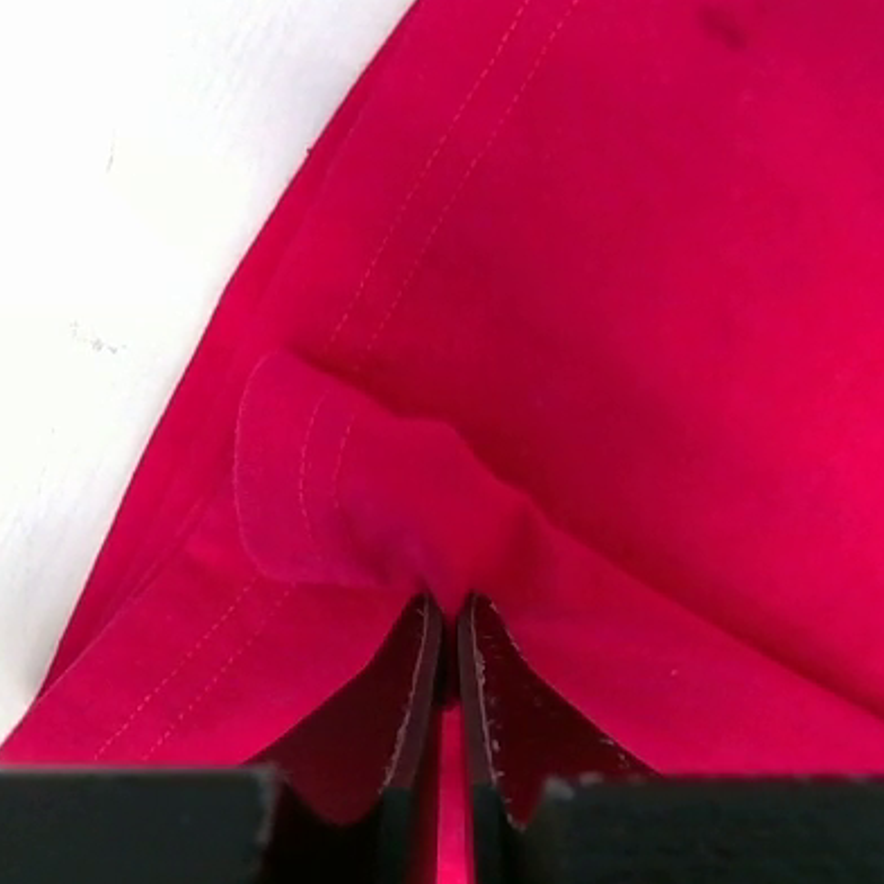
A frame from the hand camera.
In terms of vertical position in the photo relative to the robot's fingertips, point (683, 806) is further down.
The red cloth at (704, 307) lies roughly 6.7 cm from the fingertips.
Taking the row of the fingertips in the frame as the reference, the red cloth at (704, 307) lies above it.
